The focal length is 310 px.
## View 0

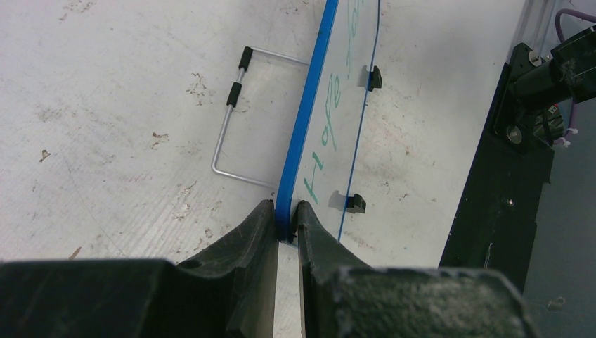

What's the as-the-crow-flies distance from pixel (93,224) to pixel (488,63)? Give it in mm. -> The straight-line distance between pixel (93,224) and pixel (488,63) is 570 mm.
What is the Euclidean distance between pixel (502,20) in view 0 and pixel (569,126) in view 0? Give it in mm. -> A string stretched from pixel (502,20) in view 0 to pixel (569,126) in view 0 would measure 210 mm.
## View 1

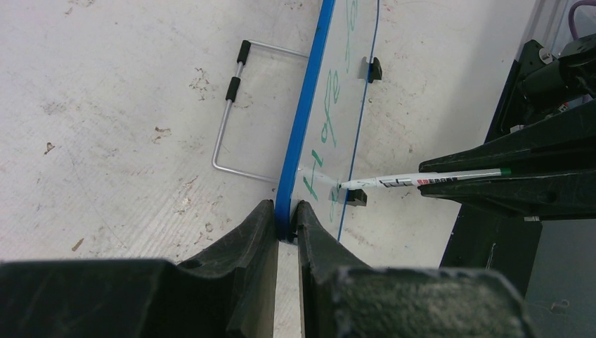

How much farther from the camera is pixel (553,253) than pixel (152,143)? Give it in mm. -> The depth of pixel (553,253) exceeds that of pixel (152,143) by 122 mm.
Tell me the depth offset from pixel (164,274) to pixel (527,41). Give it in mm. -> The range offset of pixel (527,41) beyond pixel (164,274) is 459 mm.
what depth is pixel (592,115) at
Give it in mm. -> The range from the camera to pixel (592,115) is 184 mm.
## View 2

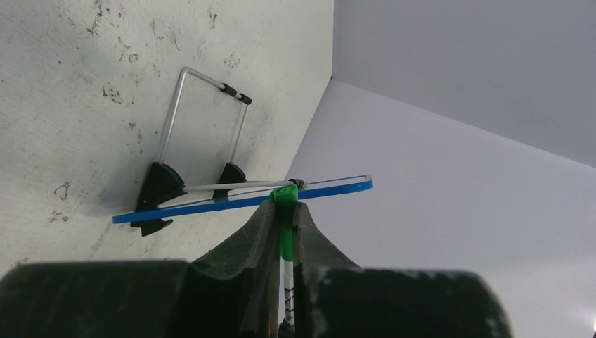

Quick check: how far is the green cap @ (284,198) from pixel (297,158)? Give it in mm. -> From the green cap @ (284,198) to pixel (297,158) it is 806 mm.
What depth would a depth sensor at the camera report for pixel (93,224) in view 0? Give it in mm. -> The image puts pixel (93,224) in view 0 at a depth of 272 mm.
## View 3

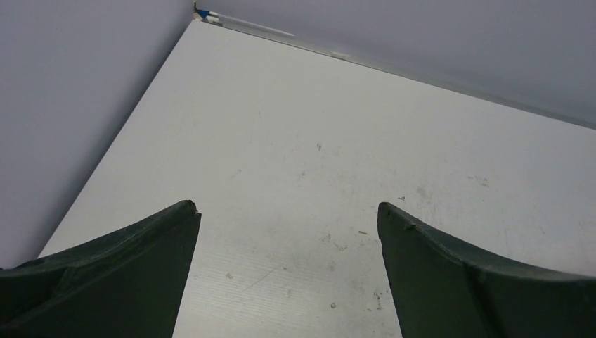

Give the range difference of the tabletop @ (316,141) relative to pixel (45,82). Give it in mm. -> The front-to-back separation from pixel (45,82) back to the tabletop @ (316,141) is 174 mm.
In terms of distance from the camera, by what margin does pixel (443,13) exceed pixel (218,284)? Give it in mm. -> Measured from the camera, pixel (443,13) sits behind pixel (218,284) by 169 mm.
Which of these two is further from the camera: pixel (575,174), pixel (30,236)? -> When pixel (575,174) and pixel (30,236) are compared by camera distance, the farther is pixel (575,174).
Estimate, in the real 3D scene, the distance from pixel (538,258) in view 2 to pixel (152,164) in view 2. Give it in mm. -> A straight line from pixel (538,258) in view 2 to pixel (152,164) in view 2 would be 955 mm long.
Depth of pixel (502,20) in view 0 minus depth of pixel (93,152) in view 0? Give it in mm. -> The distance from the camera to pixel (502,20) in view 0 exceeds that to pixel (93,152) in view 0 by 222 mm.
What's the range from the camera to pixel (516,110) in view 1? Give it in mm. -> Pixel (516,110) in view 1 is at a depth of 449 mm.
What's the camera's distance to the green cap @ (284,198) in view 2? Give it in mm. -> The green cap @ (284,198) in view 2 appears at a camera distance of 136 mm.
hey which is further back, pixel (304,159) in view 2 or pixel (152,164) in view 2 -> Of pixel (304,159) in view 2 and pixel (152,164) in view 2, the more remote from the camera is pixel (304,159) in view 2.
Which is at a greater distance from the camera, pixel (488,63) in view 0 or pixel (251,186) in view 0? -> Of pixel (488,63) in view 0 and pixel (251,186) in view 0, the one farther from the camera is pixel (488,63) in view 0.
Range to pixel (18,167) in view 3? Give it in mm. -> The depth of pixel (18,167) in view 3 is 329 mm.
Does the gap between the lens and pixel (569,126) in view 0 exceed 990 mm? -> no
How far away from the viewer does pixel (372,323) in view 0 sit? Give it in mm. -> The camera sees pixel (372,323) in view 0 at a depth of 30 mm.
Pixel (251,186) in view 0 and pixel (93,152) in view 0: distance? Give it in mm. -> Taking depth into account, pixel (251,186) in view 0 and pixel (93,152) in view 0 are 153 mm apart.
